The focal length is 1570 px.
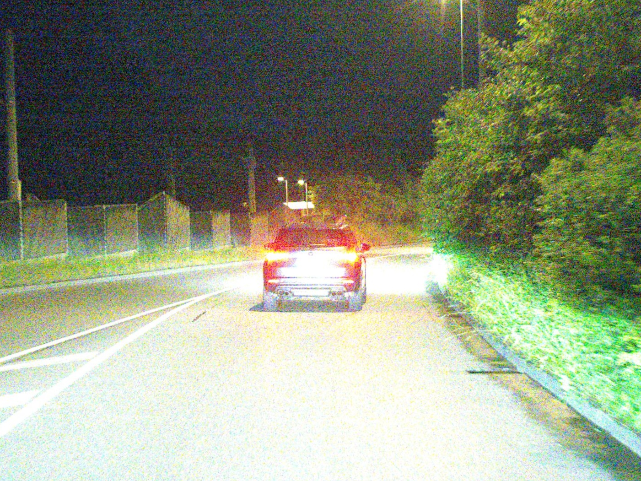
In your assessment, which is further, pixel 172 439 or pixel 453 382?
pixel 453 382

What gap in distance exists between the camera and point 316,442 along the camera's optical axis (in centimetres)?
1137

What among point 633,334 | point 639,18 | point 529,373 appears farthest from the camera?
point 639,18

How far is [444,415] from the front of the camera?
42.7ft

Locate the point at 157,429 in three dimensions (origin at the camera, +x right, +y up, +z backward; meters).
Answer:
(-1.26, -1.45, -12.08)

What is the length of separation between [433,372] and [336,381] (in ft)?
4.78

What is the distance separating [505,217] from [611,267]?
12.6m

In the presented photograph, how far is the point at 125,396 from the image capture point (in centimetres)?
1456

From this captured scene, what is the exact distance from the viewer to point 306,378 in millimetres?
16421

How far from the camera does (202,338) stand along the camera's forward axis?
72.3 ft

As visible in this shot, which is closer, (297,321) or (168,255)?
(297,321)

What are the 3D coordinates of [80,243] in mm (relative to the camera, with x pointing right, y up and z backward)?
(-6774, -72, -44055)

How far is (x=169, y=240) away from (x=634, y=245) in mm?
43383

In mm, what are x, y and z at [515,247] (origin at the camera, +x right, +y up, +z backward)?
(2791, -98, -22482)

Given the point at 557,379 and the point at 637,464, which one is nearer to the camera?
the point at 637,464

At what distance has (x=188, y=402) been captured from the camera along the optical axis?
1402cm

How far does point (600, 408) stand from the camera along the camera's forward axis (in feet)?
40.4

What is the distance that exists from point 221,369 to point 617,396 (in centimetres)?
673

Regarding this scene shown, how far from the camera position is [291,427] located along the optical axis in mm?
12263

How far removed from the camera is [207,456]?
1056 centimetres

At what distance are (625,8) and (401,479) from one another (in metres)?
12.9

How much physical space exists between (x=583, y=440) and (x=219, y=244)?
169 ft

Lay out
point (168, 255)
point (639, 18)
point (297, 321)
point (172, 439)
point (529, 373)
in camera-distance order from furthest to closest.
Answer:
point (168, 255) → point (297, 321) → point (639, 18) → point (529, 373) → point (172, 439)
